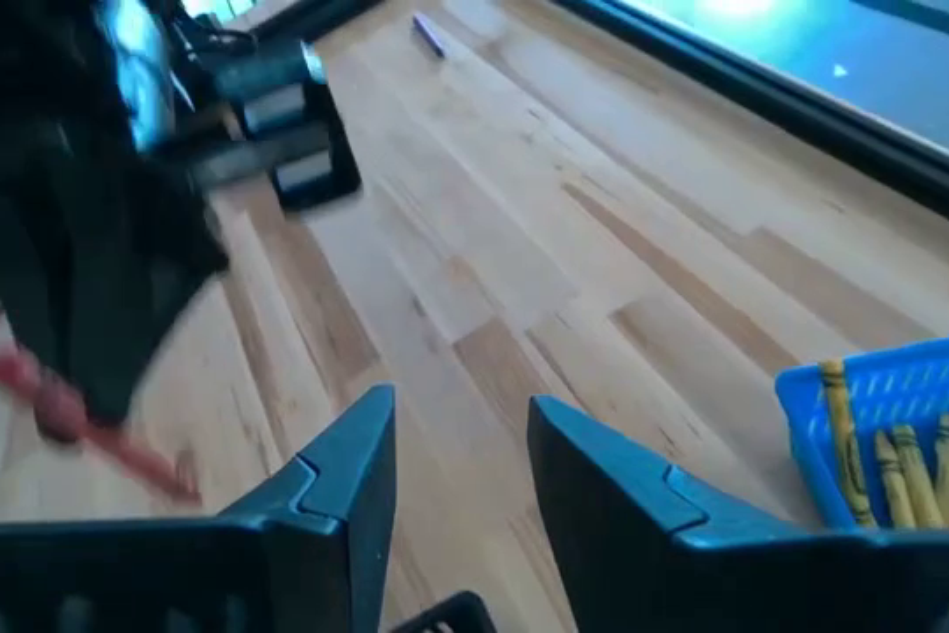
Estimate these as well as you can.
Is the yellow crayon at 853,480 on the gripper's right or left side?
The answer is right.
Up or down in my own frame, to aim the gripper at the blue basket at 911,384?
It's down.
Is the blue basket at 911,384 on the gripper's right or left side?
The answer is right.
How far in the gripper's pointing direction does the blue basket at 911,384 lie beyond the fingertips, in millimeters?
Estimated 124 millimeters.
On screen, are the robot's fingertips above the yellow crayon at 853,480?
Yes.
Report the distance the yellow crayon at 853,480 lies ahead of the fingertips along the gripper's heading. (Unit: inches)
4.0 inches in the pointing direction.
